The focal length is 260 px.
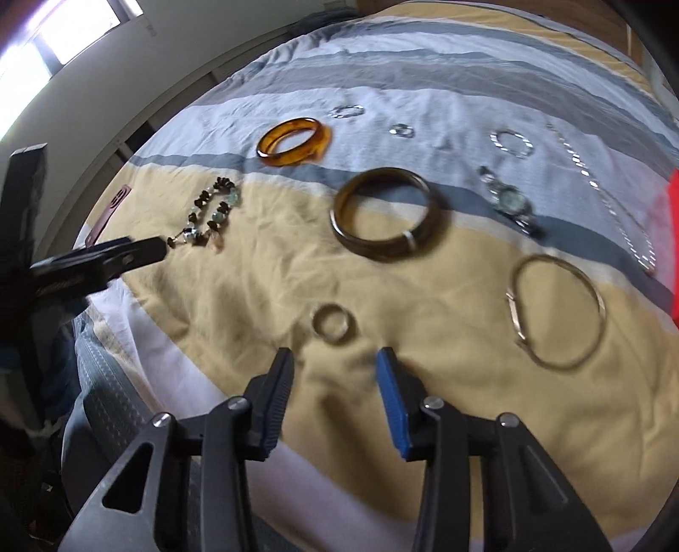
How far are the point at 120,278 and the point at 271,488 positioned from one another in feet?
0.899

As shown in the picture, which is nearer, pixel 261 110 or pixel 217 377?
pixel 217 377

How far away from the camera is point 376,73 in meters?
0.307

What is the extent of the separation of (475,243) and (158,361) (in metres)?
0.237

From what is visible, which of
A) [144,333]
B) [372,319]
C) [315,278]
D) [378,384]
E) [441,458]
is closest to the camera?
[441,458]

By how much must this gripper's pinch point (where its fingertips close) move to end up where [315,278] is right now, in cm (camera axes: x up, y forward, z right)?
(4.1, 2.4, -1.4)

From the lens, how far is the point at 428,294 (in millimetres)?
132

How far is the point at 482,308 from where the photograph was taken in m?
0.119

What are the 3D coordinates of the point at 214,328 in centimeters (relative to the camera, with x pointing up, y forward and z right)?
(-2.9, 16.5, -8.4)

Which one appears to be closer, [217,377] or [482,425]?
[482,425]

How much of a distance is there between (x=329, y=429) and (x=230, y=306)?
0.340 feet

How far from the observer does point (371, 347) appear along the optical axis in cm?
12.3

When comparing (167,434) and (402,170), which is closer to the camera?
(167,434)

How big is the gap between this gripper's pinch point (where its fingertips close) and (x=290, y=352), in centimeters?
2.7

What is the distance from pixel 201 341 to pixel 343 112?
0.273 meters

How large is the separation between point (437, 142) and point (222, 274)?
0.205 metres

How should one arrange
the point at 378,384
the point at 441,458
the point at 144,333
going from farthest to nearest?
the point at 144,333
the point at 378,384
the point at 441,458

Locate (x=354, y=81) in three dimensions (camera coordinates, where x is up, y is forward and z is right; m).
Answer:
(0.308, 0.304, 0.028)

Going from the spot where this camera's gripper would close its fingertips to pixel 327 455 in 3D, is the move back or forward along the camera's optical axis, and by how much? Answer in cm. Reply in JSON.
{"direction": "back", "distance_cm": 2.1}

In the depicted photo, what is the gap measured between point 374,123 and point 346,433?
25.8 centimetres

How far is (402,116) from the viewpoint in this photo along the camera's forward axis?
21.7cm

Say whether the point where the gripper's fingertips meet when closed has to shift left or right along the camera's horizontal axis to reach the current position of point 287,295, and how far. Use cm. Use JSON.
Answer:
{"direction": "left", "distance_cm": 3.0}

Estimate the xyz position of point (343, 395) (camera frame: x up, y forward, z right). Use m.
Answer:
(-0.053, 0.118, 0.003)

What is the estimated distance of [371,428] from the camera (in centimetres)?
10.7

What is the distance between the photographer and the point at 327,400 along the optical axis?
0.393 ft

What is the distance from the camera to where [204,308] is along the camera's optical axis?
17.5 cm

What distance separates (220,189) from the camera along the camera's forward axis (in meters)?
0.235
